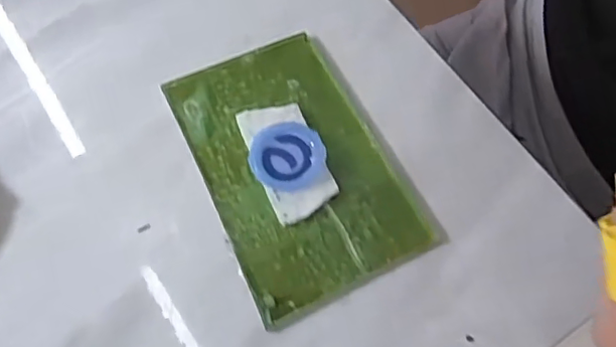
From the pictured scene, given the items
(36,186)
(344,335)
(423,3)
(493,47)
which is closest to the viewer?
(344,335)

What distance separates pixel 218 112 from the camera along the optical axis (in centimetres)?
22.5

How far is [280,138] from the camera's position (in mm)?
219

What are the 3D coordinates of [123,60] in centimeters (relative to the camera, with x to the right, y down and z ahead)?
(-7.8, -4.8, 23.9)

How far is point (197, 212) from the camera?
21.5cm

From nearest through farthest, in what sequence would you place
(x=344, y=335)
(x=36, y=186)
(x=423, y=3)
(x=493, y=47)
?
(x=344, y=335) < (x=36, y=186) < (x=493, y=47) < (x=423, y=3)

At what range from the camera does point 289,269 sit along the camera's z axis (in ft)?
0.674

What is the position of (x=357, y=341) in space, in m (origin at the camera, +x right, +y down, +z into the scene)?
(0.017, 0.058, 0.197)

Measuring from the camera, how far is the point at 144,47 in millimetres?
242

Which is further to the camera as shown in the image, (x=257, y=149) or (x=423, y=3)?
(x=423, y=3)

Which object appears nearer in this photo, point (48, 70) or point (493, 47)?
point (48, 70)

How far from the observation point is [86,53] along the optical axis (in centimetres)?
24.2

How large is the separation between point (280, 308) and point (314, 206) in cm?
3.8

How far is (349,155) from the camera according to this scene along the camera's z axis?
0.715 ft

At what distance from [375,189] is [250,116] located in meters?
0.057

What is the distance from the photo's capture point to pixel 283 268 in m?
0.206

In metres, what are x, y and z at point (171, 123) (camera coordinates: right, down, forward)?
(-0.054, -0.020, 0.226)

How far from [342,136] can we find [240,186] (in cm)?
4.4

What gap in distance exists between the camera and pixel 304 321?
0.201 meters

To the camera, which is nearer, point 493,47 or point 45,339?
point 45,339

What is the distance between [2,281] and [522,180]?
0.649ft

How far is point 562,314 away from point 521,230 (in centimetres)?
3.2

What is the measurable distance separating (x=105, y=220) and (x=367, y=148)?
4.07 inches
